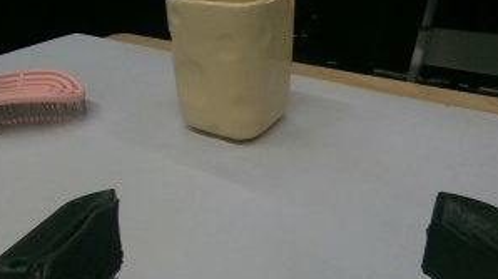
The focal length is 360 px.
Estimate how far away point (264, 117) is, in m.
0.31
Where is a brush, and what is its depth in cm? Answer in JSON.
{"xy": [20, 99], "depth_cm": 33.2}
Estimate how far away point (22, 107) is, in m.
0.35
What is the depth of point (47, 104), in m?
0.36
